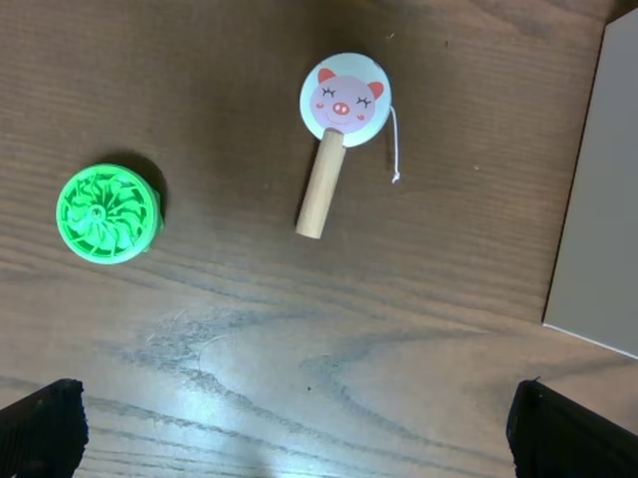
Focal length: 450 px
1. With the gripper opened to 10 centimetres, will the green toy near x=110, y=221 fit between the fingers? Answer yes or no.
yes
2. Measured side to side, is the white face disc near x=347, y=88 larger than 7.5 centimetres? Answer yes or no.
no
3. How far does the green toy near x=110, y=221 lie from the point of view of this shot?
around 22.9 centimetres
